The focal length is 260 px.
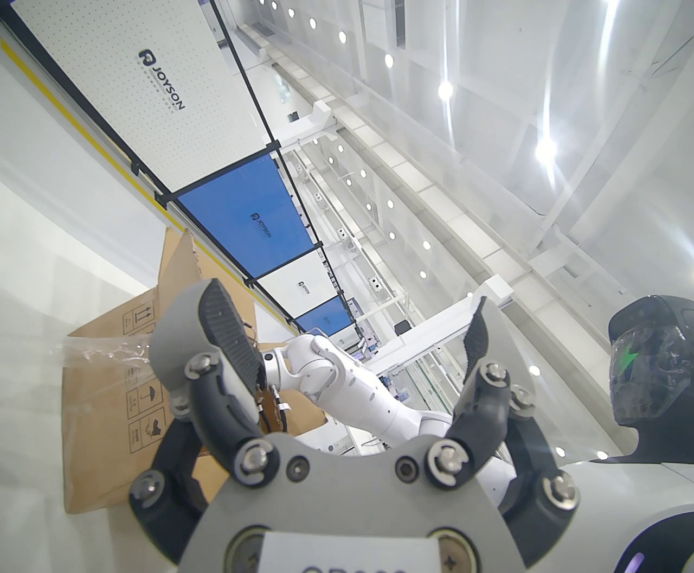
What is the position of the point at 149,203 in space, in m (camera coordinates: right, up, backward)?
(-1.689, 0.685, -2.066)

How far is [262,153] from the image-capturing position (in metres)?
2.39

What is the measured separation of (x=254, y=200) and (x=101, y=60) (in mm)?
1470

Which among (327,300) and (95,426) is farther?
(327,300)

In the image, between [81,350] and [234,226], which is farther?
[234,226]

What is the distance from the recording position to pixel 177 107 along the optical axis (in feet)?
6.02

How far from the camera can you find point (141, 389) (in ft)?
0.92

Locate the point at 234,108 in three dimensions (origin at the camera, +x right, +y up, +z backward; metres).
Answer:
(-0.963, 1.430, -2.016)

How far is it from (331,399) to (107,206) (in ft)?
6.42

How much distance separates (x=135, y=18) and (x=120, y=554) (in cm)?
246.8

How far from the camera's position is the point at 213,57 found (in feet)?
5.62

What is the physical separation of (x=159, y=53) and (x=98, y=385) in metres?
2.30

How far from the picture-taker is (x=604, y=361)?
5509 millimetres

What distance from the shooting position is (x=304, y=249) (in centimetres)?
364.8

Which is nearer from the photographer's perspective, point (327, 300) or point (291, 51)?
point (327, 300)

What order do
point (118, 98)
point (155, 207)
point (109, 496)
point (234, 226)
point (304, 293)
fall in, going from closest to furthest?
point (109, 496) < point (118, 98) < point (155, 207) < point (234, 226) < point (304, 293)

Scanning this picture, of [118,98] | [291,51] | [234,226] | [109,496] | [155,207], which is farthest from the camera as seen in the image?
[291,51]

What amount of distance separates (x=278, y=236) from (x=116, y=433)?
3170 mm

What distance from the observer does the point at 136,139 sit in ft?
6.08

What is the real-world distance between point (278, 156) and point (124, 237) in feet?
4.98

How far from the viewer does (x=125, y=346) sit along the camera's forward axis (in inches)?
11.95

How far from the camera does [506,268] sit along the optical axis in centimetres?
671.8

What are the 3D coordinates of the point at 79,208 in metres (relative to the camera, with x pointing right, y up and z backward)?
(-1.476, 0.422, -1.298)
